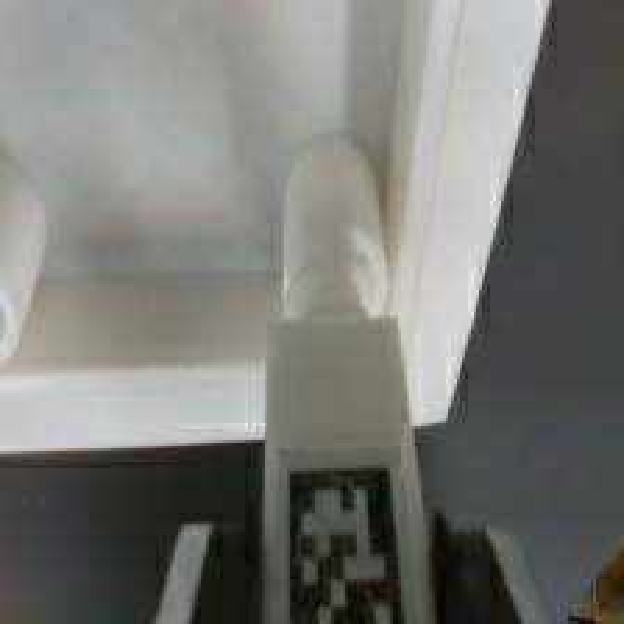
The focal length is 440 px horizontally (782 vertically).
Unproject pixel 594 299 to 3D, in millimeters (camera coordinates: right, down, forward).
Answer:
(120, -2, 190)

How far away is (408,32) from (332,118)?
0.029 m

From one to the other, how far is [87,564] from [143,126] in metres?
0.196

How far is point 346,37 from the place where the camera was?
0.425 feet

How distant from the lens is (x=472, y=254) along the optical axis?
13.4 cm

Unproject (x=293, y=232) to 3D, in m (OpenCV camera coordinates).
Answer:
(-0.007, -0.013, 0.133)

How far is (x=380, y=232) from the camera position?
0.133m

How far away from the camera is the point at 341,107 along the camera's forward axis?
5.45 inches

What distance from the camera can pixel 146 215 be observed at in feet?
0.498

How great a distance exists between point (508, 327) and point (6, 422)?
0.199 meters

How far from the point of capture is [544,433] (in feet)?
0.761

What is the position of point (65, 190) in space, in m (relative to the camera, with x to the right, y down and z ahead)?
(-0.083, -0.022, 0.146)

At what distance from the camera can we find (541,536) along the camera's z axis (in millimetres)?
283

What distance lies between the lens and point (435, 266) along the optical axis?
135mm

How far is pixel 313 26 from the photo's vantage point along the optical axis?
0.128 metres

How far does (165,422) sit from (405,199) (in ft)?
0.318

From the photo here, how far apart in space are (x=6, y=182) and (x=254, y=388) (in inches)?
3.36

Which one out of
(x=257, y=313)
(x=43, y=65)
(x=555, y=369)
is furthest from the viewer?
(x=555, y=369)

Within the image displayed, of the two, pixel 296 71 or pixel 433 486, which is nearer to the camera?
pixel 296 71

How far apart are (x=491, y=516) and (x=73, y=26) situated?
0.836 ft

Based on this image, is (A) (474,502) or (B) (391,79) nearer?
(B) (391,79)

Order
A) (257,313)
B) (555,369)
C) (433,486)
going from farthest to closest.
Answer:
(433,486)
(555,369)
(257,313)

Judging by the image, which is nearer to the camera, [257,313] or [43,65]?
[43,65]
